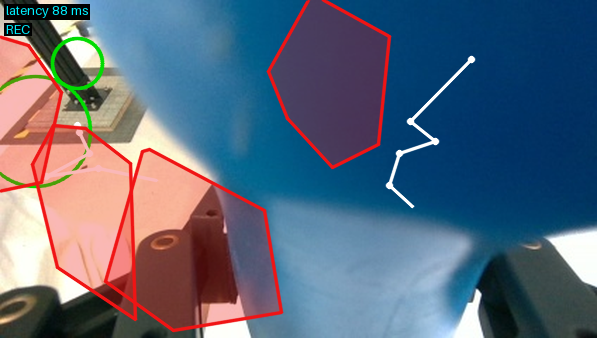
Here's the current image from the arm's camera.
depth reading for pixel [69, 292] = 0.31 m
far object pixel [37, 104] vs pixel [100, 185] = pixel [37, 104]
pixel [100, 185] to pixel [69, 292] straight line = 1.08 m
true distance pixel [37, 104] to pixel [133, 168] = 0.83 m
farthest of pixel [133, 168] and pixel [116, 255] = pixel [133, 168]
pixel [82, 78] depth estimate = 1.52 m
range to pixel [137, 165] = 1.30 m
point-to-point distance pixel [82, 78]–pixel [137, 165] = 0.63 m
